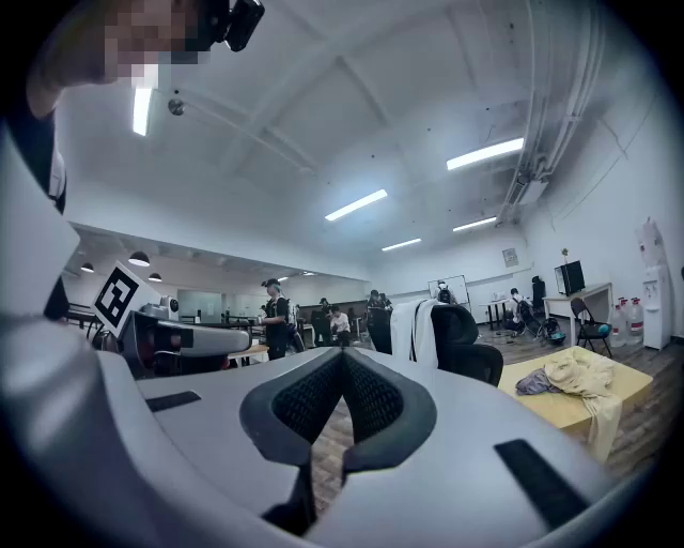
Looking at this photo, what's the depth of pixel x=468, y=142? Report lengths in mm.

The camera is 2152 mm from pixel x=468, y=142.

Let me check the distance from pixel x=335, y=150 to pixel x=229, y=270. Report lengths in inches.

~277.2 in

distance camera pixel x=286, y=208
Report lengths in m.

About 4.165 m from the camera.

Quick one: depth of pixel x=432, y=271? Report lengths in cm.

Close to 547.2 cm.

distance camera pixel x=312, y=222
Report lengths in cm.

Depth: 488.7 cm.

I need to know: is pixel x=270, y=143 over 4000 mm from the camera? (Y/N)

N

